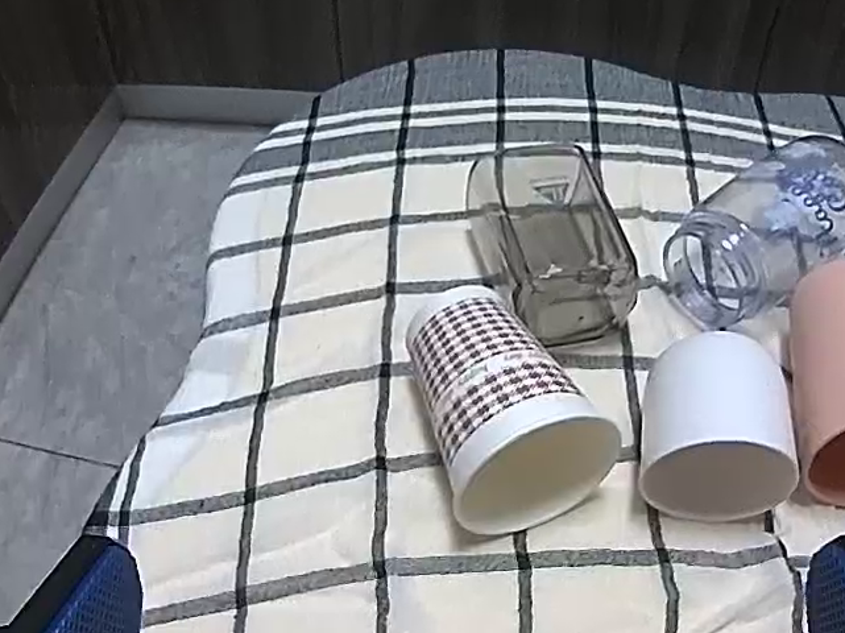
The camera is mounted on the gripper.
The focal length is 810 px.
Camera stays still; the white cup at [720, 455] moves. Right or left to be horizontally centred?
A: left
B: right
Answer: A
If the patterned paper cup at [522, 443] were picked up and set down at the white cup at [720, 455], which way would it have moved across the image: left or right?
A: right
B: left
Answer: A
Would the patterned paper cup at [522, 443] be too wide for fingers opened to 3.1 inches?
A: Yes
B: No
Answer: B
